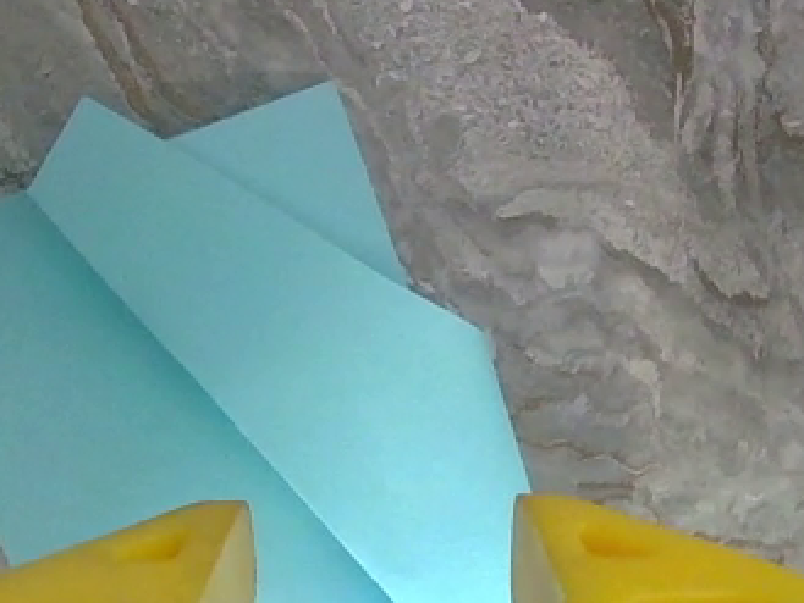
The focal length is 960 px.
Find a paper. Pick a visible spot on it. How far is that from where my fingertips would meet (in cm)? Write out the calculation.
Where the fingertips would meet: at (377, 549), depth: about 9.3 cm
Paper: at (182, 323), depth: about 16.8 cm
Ahead = object depth - fingertip depth = 16.8 - 9.3 = 7.5 cm
Right of the fingertips: about -3.3 cm
Down from the fingertips: about -1.2 cm
Straight-line distance = sqrt(ahead^2 + right^2 + down^2) = sqrt(7.5^2 + (-3.3)^2 + (-1.2)^2) = 8.3 cm
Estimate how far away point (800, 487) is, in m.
0.306
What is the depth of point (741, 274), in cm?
29.9
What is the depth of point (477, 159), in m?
0.237
